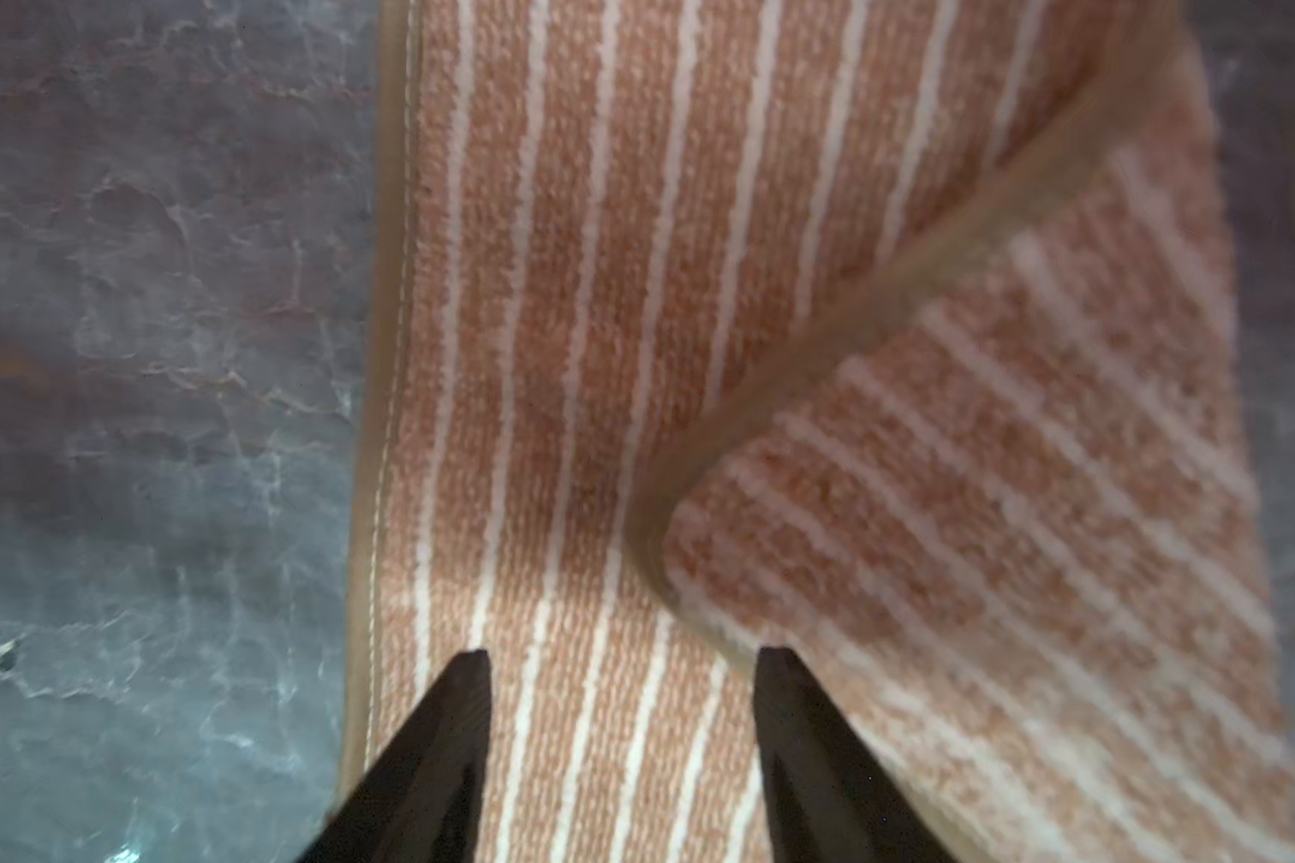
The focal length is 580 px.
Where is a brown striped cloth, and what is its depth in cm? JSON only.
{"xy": [719, 86], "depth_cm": 10.1}
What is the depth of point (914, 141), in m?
0.099
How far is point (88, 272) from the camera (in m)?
0.126
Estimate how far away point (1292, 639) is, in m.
0.109
